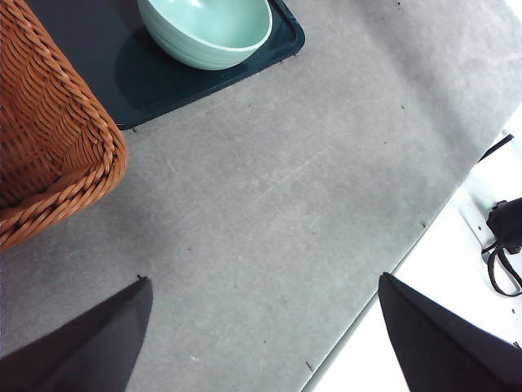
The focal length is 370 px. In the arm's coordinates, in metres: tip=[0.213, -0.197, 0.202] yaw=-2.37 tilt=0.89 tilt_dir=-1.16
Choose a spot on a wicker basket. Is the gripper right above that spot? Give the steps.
Wicker basket: at (64, 150)
Spot straight below the gripper: (171, 336)
Error right in the image ~ -0.093 m
Error up in the image ~ 0.114 m
Image right, in the arm's axes = (cos(yaw), sin(yaw)) = (cos(-2.37), sin(-2.37)) = (-0.717, -0.697)
Image up, in the arm's axes = (-sin(yaw), cos(yaw)) = (0.697, -0.717)
Move = error right * image right + error up * image up = -0.093 * (-0.717, -0.697) + 0.114 * (0.697, -0.717) = (0.146, -0.017) m
Target = tip + move = (0.213, -0.197) + (0.146, -0.017) = (0.359, -0.214) m
Distance to move = sqrt(0.146**2 + (-0.017)**2) = 0.147 m
Lined up (within 0.02 m)? 0.147 >= 0.02, so no
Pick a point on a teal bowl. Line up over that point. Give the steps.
Teal bowl: at (218, 22)
Spot straight below the gripper: (171, 336)
Error right in the image ~ 0.009 m
Error up in the image ~ 0.298 m
Image right, in the arm's axes = (cos(yaw), sin(yaw)) = (cos(-2.37), sin(-2.37)) = (-0.717, -0.697)
Image up, in the arm's axes = (-sin(yaw), cos(yaw)) = (0.697, -0.717)
Move = error right * image right + error up * image up = 0.009 * (-0.717, -0.697) + 0.298 * (0.697, -0.717) = (0.201, -0.220) m
Target = tip + move = (0.213, -0.197) + (0.201, -0.220) = (0.414, -0.417) m
Distance to move = sqrt(0.201**2 + (-0.220)**2) = 0.298 m
Already lined up (within 0.02 m)? 0.298 >= 0.02, so no
